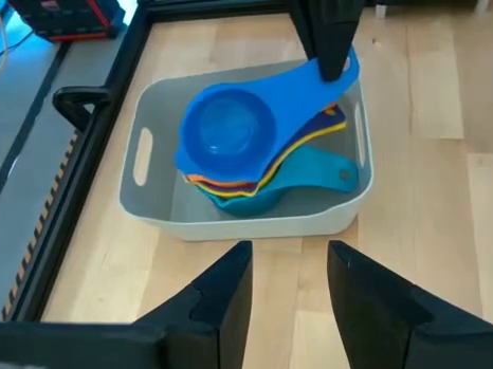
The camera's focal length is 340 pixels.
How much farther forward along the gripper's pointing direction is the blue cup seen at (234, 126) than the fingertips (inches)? 7.2 inches
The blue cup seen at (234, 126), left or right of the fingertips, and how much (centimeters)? 2.9 centimeters to the left
